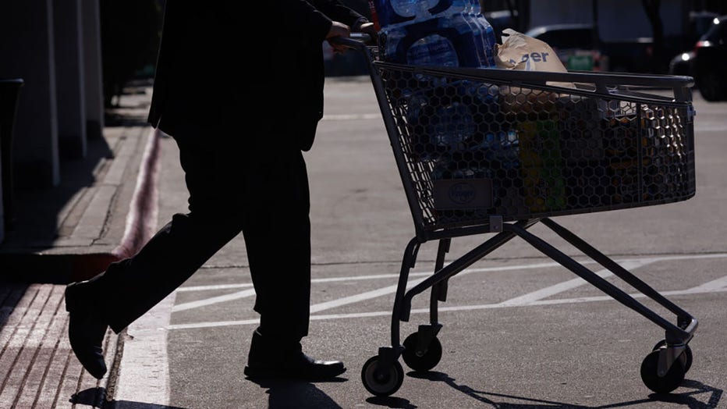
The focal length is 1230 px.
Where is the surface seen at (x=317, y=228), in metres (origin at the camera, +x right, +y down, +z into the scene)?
(-0.36, 0.19, 9.81)

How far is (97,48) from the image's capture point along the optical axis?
18.2 m

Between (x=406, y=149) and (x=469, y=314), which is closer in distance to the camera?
(x=406, y=149)

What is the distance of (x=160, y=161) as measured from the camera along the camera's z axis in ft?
51.6

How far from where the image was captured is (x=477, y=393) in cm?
479

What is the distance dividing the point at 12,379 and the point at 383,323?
1.96 m

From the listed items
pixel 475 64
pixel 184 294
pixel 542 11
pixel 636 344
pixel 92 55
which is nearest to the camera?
pixel 475 64

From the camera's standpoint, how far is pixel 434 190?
14.8 feet

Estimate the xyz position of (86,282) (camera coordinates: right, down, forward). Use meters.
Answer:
(-1.10, 0.31, 4.88)

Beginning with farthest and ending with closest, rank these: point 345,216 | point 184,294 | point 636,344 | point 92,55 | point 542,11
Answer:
point 542,11 > point 92,55 > point 345,216 > point 184,294 > point 636,344

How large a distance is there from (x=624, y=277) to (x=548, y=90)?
870 millimetres

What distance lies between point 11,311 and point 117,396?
175cm

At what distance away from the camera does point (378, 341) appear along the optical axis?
5742 mm

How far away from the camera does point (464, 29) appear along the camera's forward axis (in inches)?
176

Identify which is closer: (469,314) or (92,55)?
(469,314)

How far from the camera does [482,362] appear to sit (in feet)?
17.3

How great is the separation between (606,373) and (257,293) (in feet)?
4.83

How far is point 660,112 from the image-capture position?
4.52 meters

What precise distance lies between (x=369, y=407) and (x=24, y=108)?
763cm

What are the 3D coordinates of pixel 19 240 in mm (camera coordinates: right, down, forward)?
(-2240, 236, 7988)

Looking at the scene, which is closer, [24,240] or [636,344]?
[636,344]

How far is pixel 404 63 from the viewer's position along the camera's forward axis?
4473mm

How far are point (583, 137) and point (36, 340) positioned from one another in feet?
8.91
